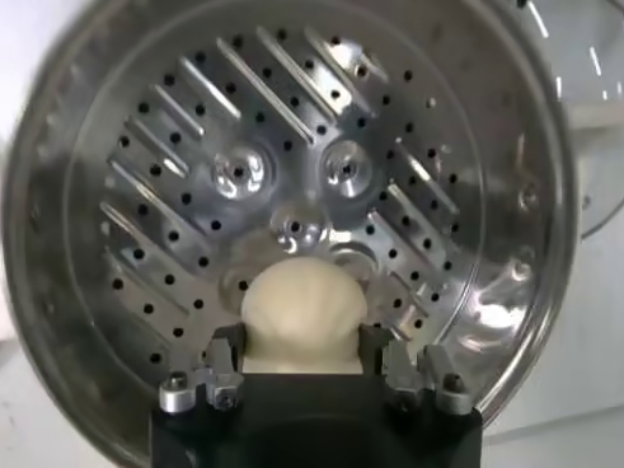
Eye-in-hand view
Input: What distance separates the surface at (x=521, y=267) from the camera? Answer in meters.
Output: about 0.271 m
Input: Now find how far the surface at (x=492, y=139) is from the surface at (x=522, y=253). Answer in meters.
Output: about 0.075 m
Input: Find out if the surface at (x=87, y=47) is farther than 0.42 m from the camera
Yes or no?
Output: no
